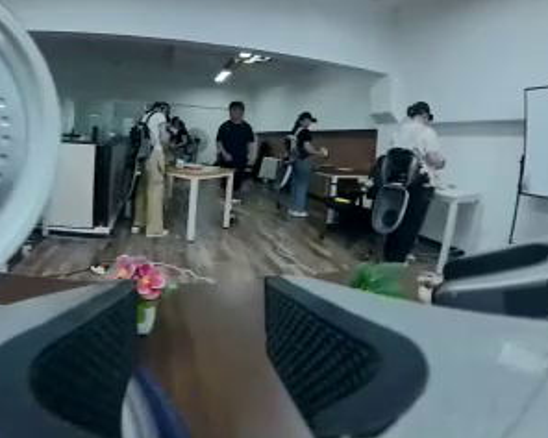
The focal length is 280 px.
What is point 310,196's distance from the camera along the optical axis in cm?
495.5

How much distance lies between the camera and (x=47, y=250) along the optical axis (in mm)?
1969

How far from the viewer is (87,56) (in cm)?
373.2

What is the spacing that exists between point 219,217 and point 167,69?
302.2 centimetres

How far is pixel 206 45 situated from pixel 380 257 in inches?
113.64

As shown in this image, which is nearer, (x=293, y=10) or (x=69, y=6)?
(x=69, y=6)

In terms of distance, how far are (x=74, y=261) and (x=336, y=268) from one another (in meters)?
2.264

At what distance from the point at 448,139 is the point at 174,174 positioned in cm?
304.4

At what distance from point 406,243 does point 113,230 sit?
117.55 inches

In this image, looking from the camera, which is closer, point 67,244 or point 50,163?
point 50,163

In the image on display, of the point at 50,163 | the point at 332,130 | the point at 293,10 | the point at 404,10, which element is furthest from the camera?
the point at 332,130

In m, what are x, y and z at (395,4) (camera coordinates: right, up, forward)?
(1.832, 2.732, 3.073)

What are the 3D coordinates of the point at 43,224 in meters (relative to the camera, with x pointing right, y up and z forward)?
(-2.191, -0.183, 2.179)

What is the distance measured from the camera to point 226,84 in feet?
16.058

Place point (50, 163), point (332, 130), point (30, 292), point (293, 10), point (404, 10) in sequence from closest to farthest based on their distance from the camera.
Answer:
1. point (50, 163)
2. point (30, 292)
3. point (293, 10)
4. point (404, 10)
5. point (332, 130)

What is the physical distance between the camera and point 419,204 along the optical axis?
264.6cm

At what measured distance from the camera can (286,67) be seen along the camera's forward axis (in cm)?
512.7

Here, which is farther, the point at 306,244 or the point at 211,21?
the point at 306,244

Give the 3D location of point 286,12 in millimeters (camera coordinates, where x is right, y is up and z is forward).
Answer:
(251, 2271, 2610)

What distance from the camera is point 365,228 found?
3872 mm

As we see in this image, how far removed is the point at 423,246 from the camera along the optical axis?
338.8cm

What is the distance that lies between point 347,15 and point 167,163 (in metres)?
2.845

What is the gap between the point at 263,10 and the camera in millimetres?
2510
